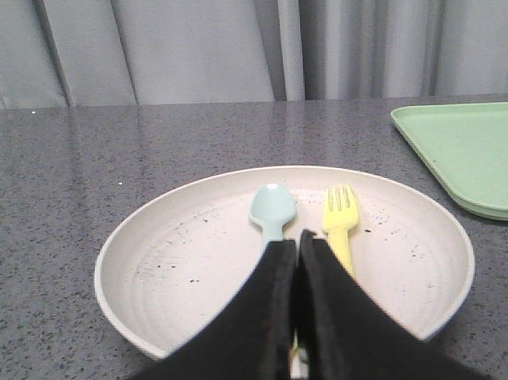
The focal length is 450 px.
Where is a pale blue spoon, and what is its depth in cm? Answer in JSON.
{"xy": [272, 210], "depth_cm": 31.6}
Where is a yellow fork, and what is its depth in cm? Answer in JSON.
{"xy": [341, 220], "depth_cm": 30.4}
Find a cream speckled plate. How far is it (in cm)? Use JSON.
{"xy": [175, 267], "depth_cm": 27.0}
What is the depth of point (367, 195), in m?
0.329
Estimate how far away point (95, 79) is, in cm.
62.2
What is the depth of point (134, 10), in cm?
59.2
